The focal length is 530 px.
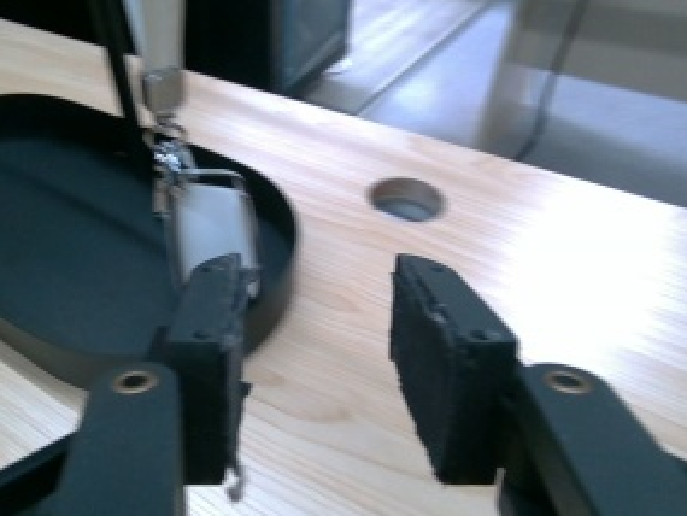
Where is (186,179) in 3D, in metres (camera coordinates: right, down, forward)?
(-0.073, -0.037, 0.239)

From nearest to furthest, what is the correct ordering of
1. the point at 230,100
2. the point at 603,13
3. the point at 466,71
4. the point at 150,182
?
the point at 150,182 → the point at 230,100 → the point at 603,13 → the point at 466,71

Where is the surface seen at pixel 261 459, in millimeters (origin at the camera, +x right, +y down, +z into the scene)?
(-33, 80, 205)

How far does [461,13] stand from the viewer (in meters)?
2.642

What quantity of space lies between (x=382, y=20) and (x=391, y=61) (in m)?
0.486

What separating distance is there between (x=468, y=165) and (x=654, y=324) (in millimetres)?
156

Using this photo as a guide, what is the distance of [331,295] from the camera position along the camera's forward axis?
276 millimetres

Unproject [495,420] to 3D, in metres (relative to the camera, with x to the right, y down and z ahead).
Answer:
(0.021, 0.023, 0.077)

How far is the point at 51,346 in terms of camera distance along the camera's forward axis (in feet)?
0.660

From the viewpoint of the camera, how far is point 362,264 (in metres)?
0.296

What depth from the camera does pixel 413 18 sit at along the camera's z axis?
2.547 metres

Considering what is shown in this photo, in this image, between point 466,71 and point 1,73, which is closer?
point 1,73

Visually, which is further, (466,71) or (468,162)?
(466,71)

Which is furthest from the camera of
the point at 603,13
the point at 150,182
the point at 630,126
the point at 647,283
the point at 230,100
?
the point at 630,126

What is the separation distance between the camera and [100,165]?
34.5 centimetres

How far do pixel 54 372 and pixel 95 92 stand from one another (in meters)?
0.298

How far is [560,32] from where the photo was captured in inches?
44.86

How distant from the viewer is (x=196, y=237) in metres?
0.232

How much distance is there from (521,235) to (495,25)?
2512 mm

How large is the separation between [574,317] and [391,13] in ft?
8.556

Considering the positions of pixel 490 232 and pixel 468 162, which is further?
pixel 468 162

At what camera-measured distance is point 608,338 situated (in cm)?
27.1

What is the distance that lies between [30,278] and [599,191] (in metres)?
0.356
